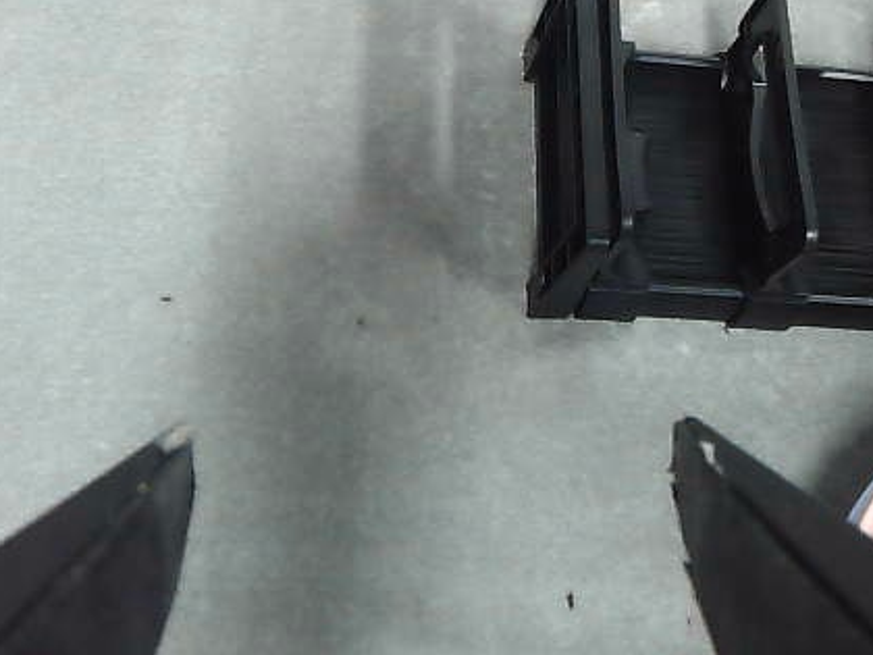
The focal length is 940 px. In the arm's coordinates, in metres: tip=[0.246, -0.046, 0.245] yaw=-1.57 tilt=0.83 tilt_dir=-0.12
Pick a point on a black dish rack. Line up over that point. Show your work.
Black dish rack: at (745, 188)
Spot straight below the gripper: (353, 607)
Error right in the image: about 0.154 m
Error up in the image: about 0.160 m
Image right, in the arm's axes = (cos(yaw), sin(yaw)) = (cos(-1.57), sin(-1.57)) = (0.001, -1.000)
Image up, in the arm's axes = (-sin(yaw), cos(yaw)) = (1.000, 0.001)
Move = error right * image right + error up * image up = 0.154 * (0.001, -1.000) + 0.160 * (1.000, 0.001) = (0.160, -0.154) m
Target = tip + move = (0.246, -0.046) + (0.160, -0.154) = (0.406, -0.200) m
Distance to move = sqrt(0.160^2 + (-0.154)^2) = 0.222 m
Lined up to begin with (within 0.02 m)? 0.222 >= 0.02, so no
